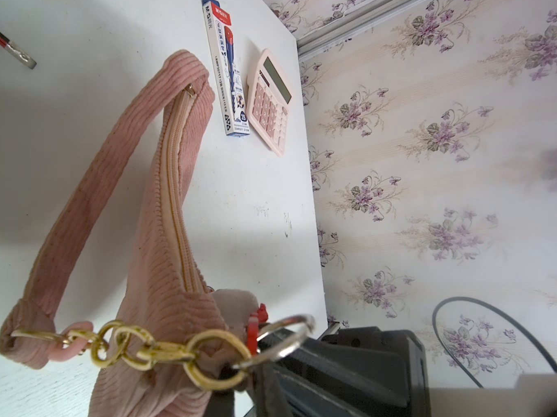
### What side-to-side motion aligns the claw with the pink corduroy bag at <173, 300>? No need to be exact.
Probably 3 centimeters left.

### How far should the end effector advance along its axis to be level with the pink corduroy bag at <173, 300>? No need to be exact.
About 2 centimeters, forward only.

